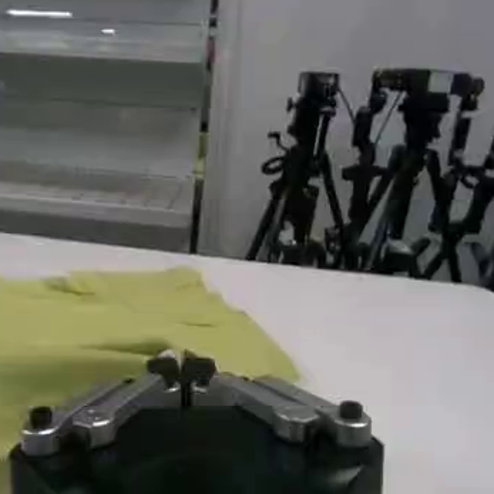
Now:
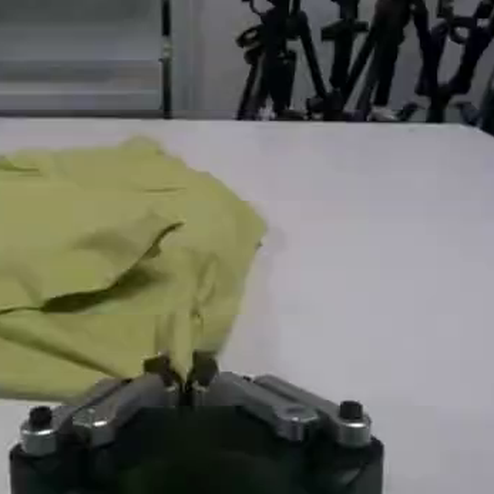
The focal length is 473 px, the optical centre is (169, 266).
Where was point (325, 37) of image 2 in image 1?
[345, 177]
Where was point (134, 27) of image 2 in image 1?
[169, 145]
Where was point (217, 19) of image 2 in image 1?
[244, 145]
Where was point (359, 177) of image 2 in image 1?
[386, 338]
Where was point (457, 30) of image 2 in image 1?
[467, 178]
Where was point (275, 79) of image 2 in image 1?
[296, 208]
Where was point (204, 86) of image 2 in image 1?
[227, 202]
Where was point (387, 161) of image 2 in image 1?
[412, 321]
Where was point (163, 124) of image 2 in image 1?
[197, 258]
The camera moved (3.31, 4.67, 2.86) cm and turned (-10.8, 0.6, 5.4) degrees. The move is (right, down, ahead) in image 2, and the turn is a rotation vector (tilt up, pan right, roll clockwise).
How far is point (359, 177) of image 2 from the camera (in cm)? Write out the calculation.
In image 1: (386, 338)
Lens distortion: small
Without the rotation = (386, 338) rotated by (10.8, -0.6, -5.4) degrees = (380, 228)
Parallax in y = 228 - 177 = 51 px
Pixels from centre = 228 - 266 = -38 px
Depth = (focal length · move down - pixels from centre · move ahead) / parallax = (473 · 4.67 - (-38) · 2.86) / 51 = (2208.91 - (-108.68)) / 51 = 2317.59 / 51 = 45.4 cm
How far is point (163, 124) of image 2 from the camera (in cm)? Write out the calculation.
In image 1: (197, 258)
Lens distortion: small
Without the rotation = (197, 258) rotated by (10.8, -0.6, -5.4) degrees = (187, 165)
Parallax in y = 165 - 124 = 41 px
Pixels from centre = 165 - 266 = -101 px
Depth = (focal length · move down - pixels from centre · move ahead) / parallax = (473 · 4.67 - (-101) · 2.86) / 41 = (2208.91 - (-288.86)) / 41 = 2497.77 / 41 = 60.9 cm
